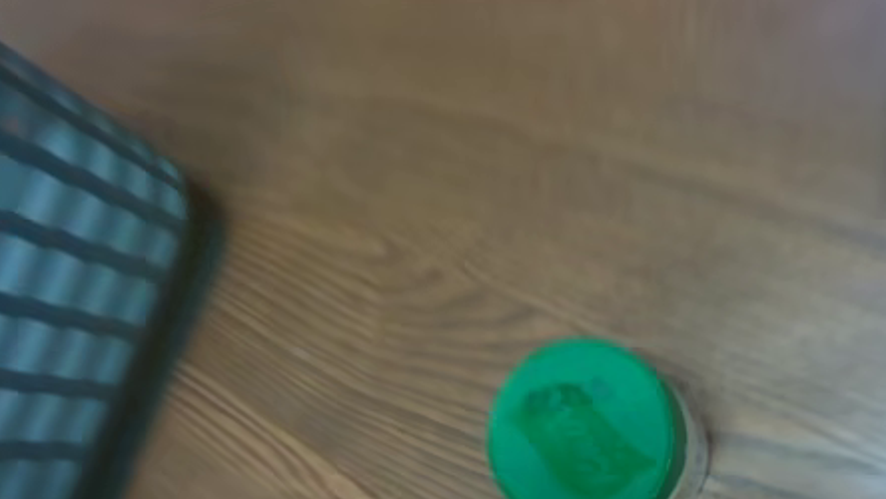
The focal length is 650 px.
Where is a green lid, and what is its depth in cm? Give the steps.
Location: (583, 422)
Opposite edges: (489, 437), (683, 437)
Size in the image = 683 − 489 = 194 px
Physical size ≈ 6.5 cm
Distance from the camera = focal length × physical size ÷ size in the image = 650 × 6.5 ÷ 194 = 21.8 cm
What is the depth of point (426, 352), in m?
0.347
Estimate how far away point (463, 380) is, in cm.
33.4
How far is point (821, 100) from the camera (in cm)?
29.8
